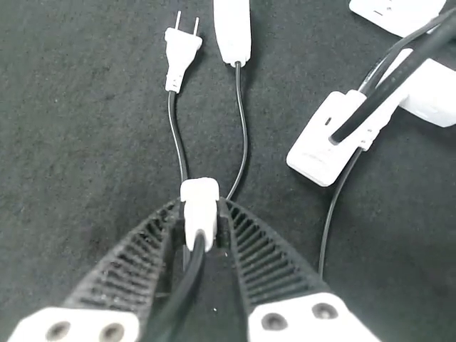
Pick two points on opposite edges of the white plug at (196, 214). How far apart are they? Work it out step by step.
Actual span ≈ 1.3 cm
Edges: (184, 214), (216, 214)
Span in pixels = 216 − 184 = 32 px
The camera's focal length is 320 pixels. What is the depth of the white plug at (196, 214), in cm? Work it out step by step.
Depth = focal length × actual span / span in pixels = 320 × 1.3 / 32 = 13.0 cm
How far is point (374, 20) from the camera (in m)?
0.213
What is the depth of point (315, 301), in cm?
8.0
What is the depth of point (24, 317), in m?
0.189
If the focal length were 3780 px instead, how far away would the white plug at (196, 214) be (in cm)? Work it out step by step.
Depth = focal length × actual span / span in pixels = 3780 × 1.3 / 32 = 153.6 cm
